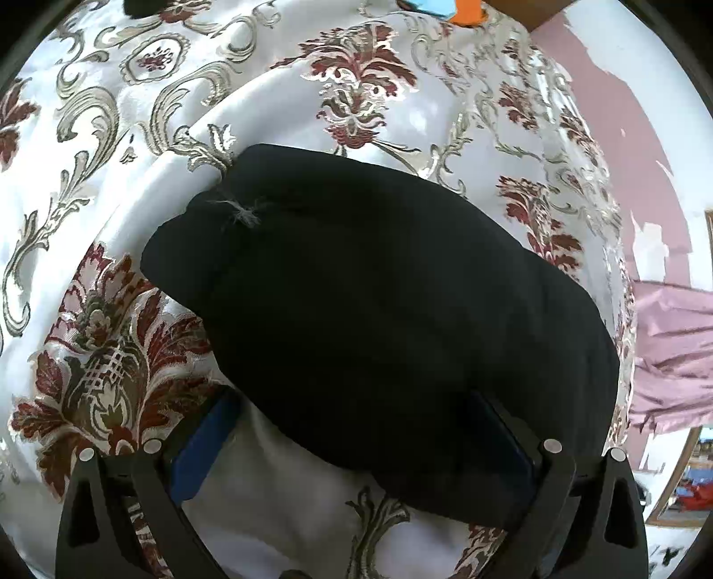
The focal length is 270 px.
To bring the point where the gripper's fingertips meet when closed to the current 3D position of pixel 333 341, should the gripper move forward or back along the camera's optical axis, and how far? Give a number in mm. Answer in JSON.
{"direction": "back", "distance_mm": 27}

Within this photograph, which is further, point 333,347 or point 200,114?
point 200,114

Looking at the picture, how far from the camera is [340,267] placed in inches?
4.39

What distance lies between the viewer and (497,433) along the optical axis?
0.078 m

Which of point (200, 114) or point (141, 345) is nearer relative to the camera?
point (141, 345)

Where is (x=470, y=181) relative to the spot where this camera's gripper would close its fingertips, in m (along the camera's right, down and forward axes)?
(0.111, -0.153, 0.089)

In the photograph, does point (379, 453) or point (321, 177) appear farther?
point (321, 177)

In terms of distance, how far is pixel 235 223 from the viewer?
119 mm

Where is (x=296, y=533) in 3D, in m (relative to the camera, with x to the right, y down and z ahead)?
(-0.024, 0.099, 0.089)

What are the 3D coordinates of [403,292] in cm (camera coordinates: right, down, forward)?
(2.0, -0.6, 10.8)

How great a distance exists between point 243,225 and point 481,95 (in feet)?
1.292

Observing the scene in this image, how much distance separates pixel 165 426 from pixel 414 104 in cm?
31.9

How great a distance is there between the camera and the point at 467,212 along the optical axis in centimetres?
12.4

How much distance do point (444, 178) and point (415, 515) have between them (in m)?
0.248

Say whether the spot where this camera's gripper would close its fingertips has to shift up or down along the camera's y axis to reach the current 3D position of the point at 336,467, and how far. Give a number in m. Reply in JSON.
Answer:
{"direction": "down", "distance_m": 0.036}

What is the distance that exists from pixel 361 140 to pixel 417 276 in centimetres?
14.2

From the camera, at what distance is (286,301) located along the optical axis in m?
0.107

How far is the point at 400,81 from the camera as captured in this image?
204 millimetres

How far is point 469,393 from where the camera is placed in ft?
0.324

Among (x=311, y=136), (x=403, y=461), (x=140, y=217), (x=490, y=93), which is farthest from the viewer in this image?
(x=490, y=93)

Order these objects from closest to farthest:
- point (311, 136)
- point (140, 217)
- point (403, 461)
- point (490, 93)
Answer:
point (403, 461)
point (140, 217)
point (311, 136)
point (490, 93)

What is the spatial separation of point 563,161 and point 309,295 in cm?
53.9

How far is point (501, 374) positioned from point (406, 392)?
0.044 metres

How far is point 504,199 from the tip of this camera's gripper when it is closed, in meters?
0.206

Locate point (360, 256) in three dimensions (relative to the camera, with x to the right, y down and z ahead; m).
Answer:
(0.004, -0.022, 0.113)

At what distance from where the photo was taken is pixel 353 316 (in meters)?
0.105

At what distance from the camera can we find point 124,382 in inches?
3.96
